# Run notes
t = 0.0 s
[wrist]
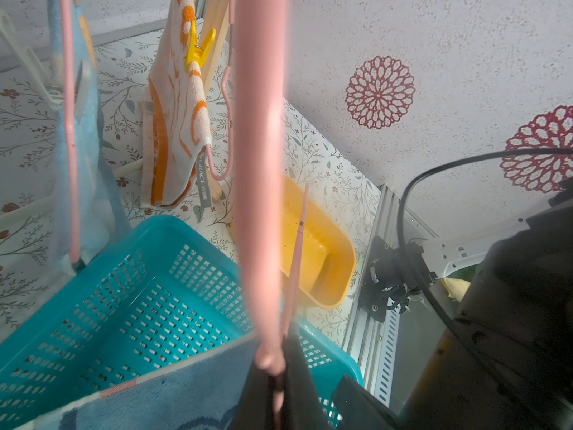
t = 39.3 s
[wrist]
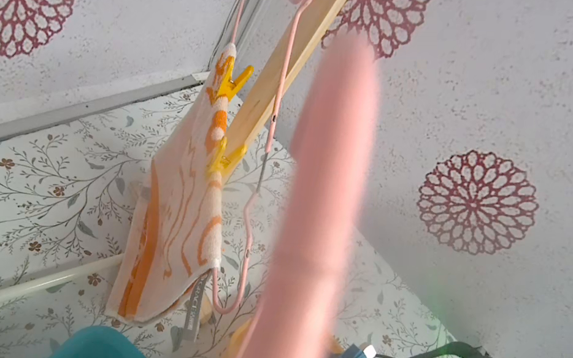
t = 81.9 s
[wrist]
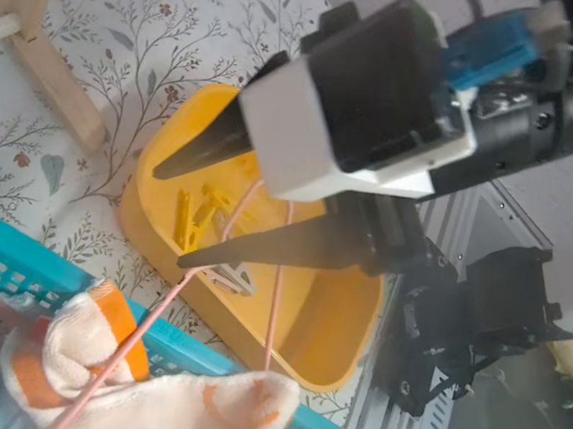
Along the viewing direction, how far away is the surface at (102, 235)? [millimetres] Around 353 millimeters.
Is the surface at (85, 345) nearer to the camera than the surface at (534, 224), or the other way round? Going with the surface at (85, 345).
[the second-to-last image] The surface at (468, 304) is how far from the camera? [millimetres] Looks like 813 millimeters.
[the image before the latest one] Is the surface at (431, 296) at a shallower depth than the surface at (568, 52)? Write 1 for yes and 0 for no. 0
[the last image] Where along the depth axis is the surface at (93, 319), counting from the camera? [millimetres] It's 229 millimeters away.
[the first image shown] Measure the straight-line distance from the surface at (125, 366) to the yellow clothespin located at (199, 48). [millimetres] It's about 368 millimeters.
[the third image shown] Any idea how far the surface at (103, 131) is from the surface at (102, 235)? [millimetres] Straight line: 84 millimeters.
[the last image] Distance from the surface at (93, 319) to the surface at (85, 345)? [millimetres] 13 millimeters
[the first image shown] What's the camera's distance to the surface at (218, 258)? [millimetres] The surface at (218, 258) sits about 292 millimeters away.
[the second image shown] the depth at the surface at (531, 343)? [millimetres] It's roughly 774 millimeters from the lens.
